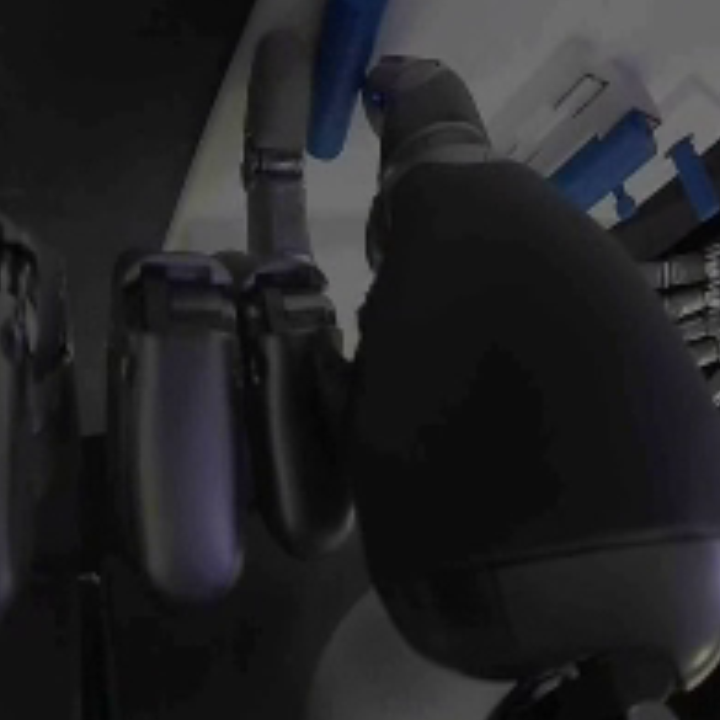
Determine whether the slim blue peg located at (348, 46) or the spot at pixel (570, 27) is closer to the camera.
slim blue peg located at (348, 46)

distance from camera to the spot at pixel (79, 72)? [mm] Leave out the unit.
106

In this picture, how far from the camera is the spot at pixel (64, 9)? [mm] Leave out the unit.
90

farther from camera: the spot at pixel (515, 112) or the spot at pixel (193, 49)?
spot at pixel (515, 112)

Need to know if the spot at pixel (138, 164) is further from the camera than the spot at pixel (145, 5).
Yes.

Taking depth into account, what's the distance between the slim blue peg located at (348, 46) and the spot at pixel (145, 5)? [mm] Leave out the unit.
51

